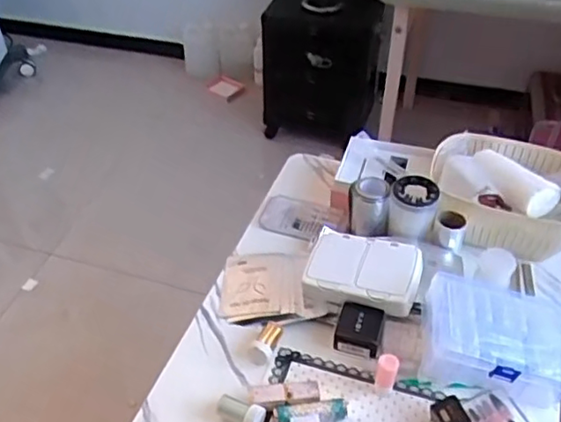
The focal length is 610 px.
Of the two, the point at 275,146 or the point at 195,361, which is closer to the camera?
the point at 195,361

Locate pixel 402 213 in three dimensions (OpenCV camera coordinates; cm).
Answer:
(16.5, 0.4, 83.6)

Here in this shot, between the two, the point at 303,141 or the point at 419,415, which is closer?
the point at 419,415

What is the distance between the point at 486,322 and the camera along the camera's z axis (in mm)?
697

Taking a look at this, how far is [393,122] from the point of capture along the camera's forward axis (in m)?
2.892

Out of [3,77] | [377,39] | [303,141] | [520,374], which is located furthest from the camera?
[3,77]

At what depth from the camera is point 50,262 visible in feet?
6.026

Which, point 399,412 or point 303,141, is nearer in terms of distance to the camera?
point 399,412

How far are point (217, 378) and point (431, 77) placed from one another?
204.4 centimetres

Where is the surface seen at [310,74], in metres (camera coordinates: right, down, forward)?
(0.104, -0.475, 2.162)

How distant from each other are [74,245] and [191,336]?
1.572 meters

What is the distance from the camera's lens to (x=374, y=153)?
0.973m

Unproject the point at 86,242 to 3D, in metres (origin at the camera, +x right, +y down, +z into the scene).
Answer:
(-0.712, 0.116, 2.230)

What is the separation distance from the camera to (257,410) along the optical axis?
0.671 metres

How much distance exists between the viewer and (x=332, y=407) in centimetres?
67.7

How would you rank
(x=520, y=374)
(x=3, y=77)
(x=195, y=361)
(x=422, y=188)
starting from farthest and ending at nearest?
1. (x=3, y=77)
2. (x=422, y=188)
3. (x=195, y=361)
4. (x=520, y=374)

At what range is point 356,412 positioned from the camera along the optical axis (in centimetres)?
69.2

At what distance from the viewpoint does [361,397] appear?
2.324 ft

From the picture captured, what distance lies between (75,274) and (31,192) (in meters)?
0.553

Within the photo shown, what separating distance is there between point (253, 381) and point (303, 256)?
199 mm

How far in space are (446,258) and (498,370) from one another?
20.2cm

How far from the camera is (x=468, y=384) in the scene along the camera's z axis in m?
0.709

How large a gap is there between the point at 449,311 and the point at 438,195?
7.47 inches
